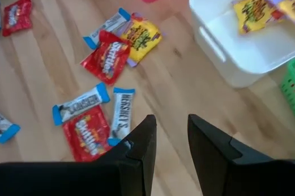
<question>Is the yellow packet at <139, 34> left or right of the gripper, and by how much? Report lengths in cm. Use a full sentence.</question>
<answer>The lateral move that lines the hand up with the yellow packet at <139, 34> is 4.2cm left.</answer>
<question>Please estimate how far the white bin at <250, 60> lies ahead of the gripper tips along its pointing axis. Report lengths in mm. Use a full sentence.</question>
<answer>Only counting the approach direction, the white bin at <250, 60> is forward of the fingertip plane by 179mm.</answer>
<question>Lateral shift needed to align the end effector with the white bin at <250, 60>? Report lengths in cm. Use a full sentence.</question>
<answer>Compared with the fingertips, the white bin at <250, 60> sits off to the side by 12.8cm right.</answer>
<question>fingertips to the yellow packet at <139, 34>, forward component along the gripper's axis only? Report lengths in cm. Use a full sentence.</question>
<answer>The gripper's remaining advance to be level with the yellow packet at <139, 34> is 22.4cm.</answer>
